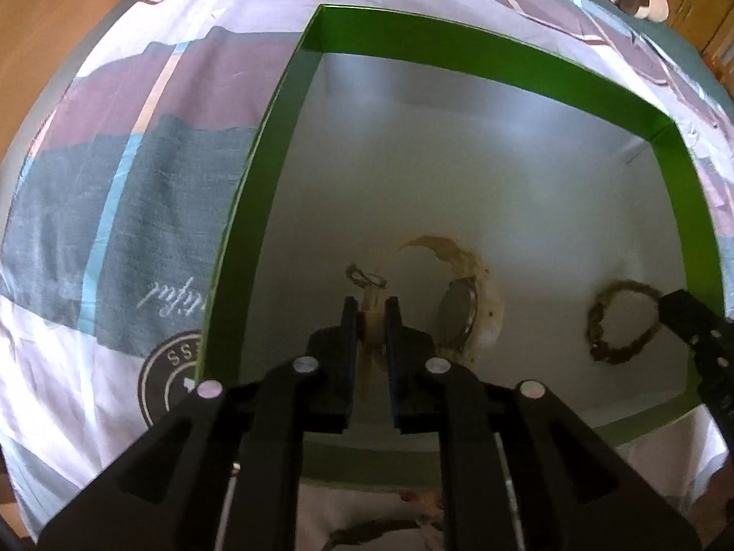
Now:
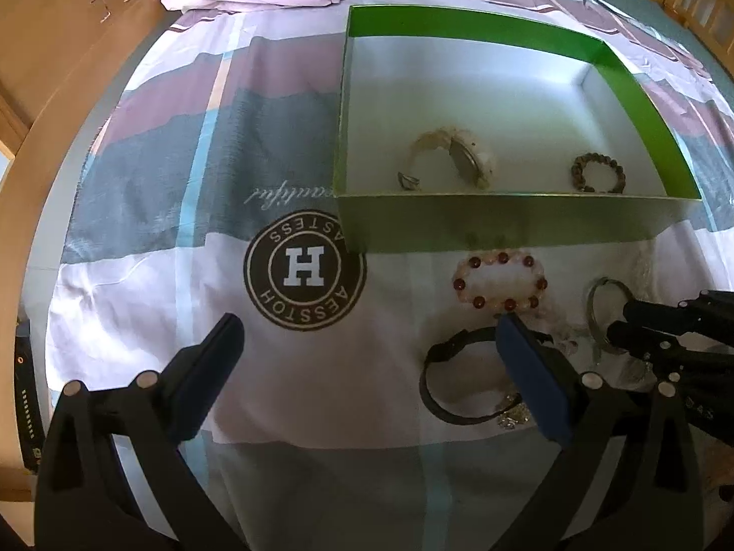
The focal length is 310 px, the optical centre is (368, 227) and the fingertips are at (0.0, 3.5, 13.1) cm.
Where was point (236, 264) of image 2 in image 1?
[130, 384]
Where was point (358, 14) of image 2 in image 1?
[332, 17]
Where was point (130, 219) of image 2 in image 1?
[43, 269]
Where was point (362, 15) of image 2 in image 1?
[336, 20]
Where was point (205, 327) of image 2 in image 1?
[103, 452]
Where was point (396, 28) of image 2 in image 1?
[384, 46]
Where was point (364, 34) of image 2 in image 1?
[333, 49]
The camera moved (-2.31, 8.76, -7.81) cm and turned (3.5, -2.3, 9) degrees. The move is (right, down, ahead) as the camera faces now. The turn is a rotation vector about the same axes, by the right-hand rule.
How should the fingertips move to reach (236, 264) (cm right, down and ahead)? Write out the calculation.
In image 1: (130, 384)
Lens distortion: too large to triangulate
Depth by eye ≈ 19.2 cm
Right of the camera ≈ -8.8 cm
Down from the camera ≈ 2.4 cm
From the fingertips = (right, down, depth) - fingertips = (-8.8, 2.4, 19.2) - (0.0, 3.5, 13.1) = (-8.8, -1.1, 6.1) cm
Between the fingers? no
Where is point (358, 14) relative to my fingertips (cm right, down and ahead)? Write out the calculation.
In image 1: (332, 17)
Lens distortion: too large to triangulate
Depth by eye ≈ 23.1 cm
Right of the camera ≈ -0.9 cm
Down from the camera ≈ -19.2 cm
From the fingertips = (right, down, depth) - fingertips = (-0.9, -19.2, 23.1) - (0.0, 3.5, 13.1) = (-0.9, -22.7, 10.0) cm
Between the fingers? no
